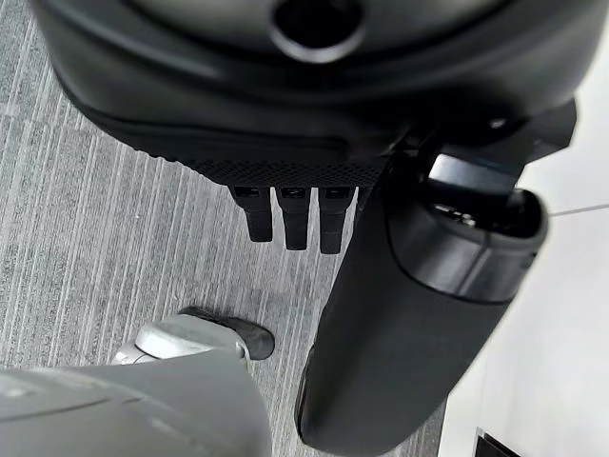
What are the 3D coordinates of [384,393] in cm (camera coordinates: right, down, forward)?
(1.9, 4.4, 8.3)

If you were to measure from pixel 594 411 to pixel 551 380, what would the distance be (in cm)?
6.8

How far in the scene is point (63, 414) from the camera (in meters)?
0.12

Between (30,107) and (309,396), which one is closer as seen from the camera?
(309,396)

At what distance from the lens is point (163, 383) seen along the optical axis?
165mm

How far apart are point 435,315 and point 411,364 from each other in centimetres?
1.8

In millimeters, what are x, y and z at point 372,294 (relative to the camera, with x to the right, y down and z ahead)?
(13, 13, 70)

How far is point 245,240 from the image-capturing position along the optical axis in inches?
22.19

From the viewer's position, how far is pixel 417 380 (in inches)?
3.04

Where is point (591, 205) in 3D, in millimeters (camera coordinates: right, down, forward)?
(426, -54, 450)

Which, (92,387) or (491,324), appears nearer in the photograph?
(491,324)

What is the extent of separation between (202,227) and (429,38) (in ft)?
1.84

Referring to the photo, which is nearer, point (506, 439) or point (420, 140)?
point (420, 140)

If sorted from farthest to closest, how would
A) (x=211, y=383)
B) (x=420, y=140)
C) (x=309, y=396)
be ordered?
(x=211, y=383)
(x=309, y=396)
(x=420, y=140)

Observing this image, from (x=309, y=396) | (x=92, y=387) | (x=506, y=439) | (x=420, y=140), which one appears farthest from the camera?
(x=506, y=439)

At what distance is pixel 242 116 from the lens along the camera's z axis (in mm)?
59

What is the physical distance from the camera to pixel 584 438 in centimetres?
39.2

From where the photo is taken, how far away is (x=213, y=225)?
0.56 m

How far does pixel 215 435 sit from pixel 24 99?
68.7cm

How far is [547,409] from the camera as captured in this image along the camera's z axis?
1.474ft

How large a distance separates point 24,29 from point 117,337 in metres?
0.58

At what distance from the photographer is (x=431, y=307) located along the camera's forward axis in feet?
0.21

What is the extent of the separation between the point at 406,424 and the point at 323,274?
49.9cm
